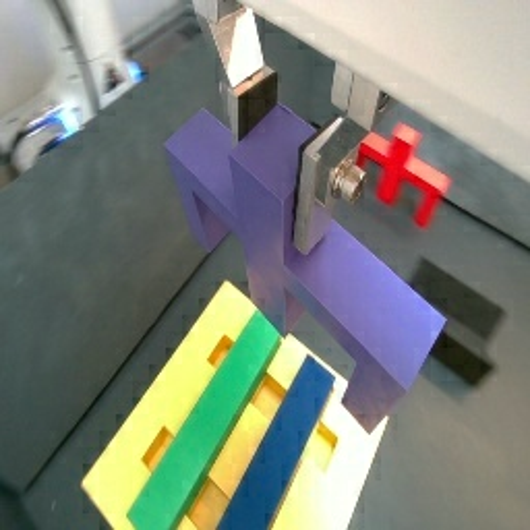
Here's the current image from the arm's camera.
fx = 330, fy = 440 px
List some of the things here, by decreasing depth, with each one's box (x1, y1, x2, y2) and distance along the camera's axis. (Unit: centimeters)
- red block: [356, 124, 451, 228], 51.6 cm
- yellow board: [83, 284, 387, 530], 32.2 cm
- green bar: [128, 313, 279, 530], 30.1 cm
- blue bar: [217, 356, 333, 530], 30.0 cm

